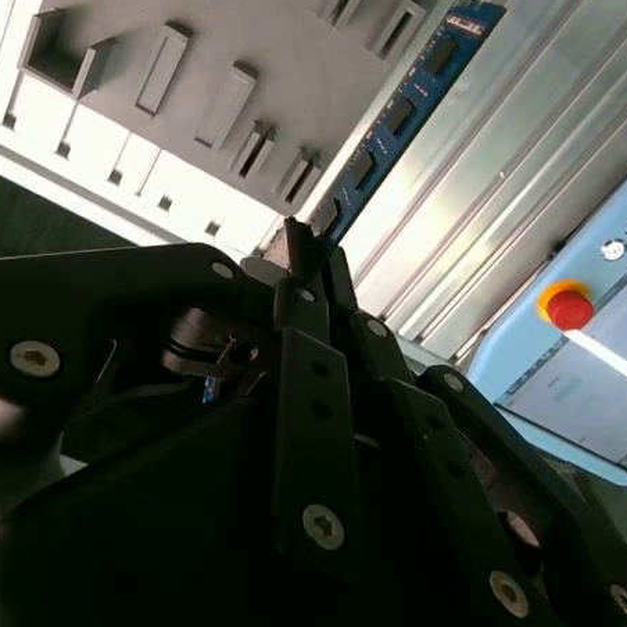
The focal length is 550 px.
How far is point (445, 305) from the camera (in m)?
0.45
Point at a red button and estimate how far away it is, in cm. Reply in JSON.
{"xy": [570, 311], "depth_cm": 38.7}
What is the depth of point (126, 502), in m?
0.07
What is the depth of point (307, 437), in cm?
8.1
